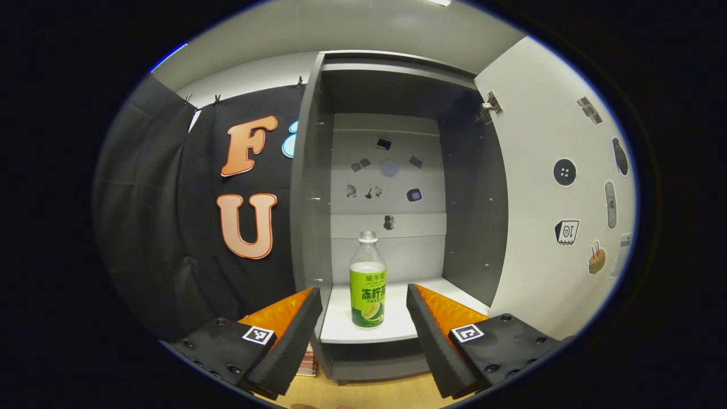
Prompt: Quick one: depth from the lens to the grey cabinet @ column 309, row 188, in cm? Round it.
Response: 27 cm.

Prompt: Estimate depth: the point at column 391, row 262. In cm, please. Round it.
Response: 53 cm or so.

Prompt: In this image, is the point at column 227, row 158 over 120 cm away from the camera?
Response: No

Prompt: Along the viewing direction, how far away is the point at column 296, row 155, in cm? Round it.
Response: That's 22 cm.

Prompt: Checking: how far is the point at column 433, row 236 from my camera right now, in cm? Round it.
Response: 54 cm from the camera.

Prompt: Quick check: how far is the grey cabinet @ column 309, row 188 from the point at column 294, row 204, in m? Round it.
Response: I get 0.06 m.

